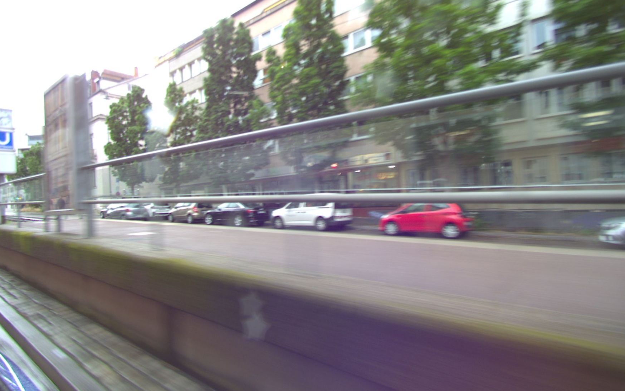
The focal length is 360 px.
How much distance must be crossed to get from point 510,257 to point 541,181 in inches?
299

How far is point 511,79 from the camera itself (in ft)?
4.68

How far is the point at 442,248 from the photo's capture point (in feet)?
31.7

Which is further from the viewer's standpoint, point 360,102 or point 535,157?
point 535,157

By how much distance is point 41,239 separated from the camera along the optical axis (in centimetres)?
463

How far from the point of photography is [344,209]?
17225mm

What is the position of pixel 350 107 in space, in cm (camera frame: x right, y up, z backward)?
(18, 42, -177)

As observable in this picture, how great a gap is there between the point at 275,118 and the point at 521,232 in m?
14.6

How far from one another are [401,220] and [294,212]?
18.3 ft

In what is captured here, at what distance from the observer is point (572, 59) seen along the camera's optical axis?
133cm

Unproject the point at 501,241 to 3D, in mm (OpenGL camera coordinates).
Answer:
(1737, -413, -3387)

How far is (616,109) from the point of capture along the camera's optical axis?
38.3ft

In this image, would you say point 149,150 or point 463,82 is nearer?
point 463,82

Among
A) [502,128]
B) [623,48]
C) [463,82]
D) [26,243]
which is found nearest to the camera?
[623,48]

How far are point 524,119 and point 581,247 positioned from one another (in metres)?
17.4

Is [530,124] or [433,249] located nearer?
[433,249]

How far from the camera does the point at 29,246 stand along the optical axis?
511 cm

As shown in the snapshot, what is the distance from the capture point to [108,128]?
3374cm

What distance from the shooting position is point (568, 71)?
1.33 m

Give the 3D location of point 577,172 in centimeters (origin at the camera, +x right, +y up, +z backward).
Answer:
(94, 8, -131)

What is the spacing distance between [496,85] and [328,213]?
15.3m

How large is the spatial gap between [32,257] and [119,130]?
31960mm

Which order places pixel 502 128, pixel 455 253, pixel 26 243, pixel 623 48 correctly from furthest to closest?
1. pixel 502 128
2. pixel 455 253
3. pixel 26 243
4. pixel 623 48
